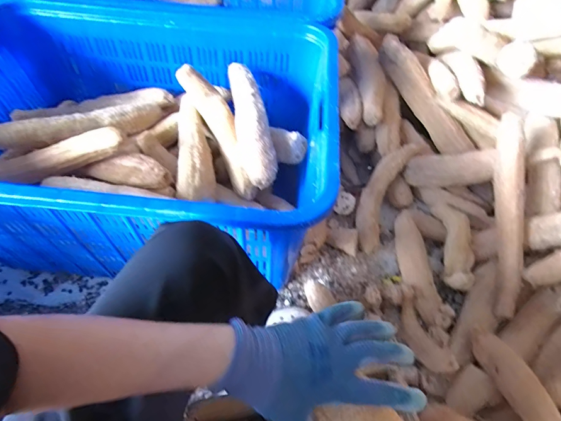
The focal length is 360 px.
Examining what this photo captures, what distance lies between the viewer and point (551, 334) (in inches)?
30.90

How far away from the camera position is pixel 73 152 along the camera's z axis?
0.731m

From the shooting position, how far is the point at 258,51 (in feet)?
2.980

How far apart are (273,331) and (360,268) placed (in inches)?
24.12

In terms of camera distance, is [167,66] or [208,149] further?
[167,66]

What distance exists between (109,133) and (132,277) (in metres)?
0.412

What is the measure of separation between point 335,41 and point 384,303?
60.2 cm

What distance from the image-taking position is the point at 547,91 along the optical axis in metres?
0.878

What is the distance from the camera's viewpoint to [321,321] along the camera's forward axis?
1.145 feet

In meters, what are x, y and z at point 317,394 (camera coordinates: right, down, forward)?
(0.031, 0.155, 0.305)

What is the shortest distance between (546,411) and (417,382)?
221mm

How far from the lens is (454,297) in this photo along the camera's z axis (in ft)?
2.950

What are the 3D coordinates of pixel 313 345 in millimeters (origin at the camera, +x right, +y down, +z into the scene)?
(30, 120, 323)

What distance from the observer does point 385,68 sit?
102.3cm

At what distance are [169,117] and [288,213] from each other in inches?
21.47

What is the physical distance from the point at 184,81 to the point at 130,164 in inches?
9.35

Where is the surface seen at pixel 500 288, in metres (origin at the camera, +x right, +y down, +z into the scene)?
(0.476, 0.169, 0.784)

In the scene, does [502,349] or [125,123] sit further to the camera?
[125,123]

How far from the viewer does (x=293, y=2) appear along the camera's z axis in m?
1.326

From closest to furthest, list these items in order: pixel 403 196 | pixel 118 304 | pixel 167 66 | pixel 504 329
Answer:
pixel 118 304 < pixel 504 329 < pixel 167 66 < pixel 403 196

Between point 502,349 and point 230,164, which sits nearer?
point 502,349

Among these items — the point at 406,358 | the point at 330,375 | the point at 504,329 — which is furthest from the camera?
the point at 504,329

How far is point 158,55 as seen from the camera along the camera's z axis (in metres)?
0.912
